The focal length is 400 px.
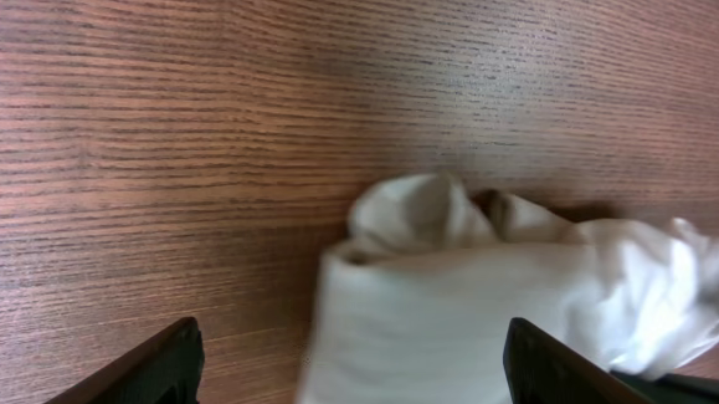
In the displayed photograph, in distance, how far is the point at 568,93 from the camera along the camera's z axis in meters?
0.172

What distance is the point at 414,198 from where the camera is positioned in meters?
0.159

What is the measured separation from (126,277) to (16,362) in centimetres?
4.2

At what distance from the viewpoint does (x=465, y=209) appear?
0.168 meters

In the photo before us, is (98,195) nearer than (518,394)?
No

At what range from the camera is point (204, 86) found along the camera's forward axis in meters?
0.115

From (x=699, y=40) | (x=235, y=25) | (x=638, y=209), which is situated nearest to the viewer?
(x=235, y=25)

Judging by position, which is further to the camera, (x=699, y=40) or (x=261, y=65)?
(x=699, y=40)

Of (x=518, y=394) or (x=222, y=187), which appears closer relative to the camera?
(x=518, y=394)

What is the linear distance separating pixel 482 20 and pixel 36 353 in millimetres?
185

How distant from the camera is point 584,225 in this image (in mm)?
196

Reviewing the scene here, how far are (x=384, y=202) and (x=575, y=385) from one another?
0.320ft

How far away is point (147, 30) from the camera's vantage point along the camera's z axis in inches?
4.08

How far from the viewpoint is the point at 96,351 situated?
0.440ft

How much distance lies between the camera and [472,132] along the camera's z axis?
16.0cm

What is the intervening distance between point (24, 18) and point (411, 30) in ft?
0.344

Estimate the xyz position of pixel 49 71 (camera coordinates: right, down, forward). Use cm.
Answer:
(-7.8, -3.3, 9.9)

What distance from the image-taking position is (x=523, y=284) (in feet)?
0.570

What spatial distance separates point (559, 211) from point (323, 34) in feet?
0.486

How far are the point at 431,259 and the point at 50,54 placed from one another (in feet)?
0.457

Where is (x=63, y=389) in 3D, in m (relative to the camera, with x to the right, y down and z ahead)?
(-0.100, 0.063, 0.135)

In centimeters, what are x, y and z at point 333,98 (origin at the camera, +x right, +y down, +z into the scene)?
(-0.9, -3.4, 13.2)

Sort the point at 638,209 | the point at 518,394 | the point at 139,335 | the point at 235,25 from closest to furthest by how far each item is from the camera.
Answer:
1. the point at 518,394
2. the point at 235,25
3. the point at 139,335
4. the point at 638,209
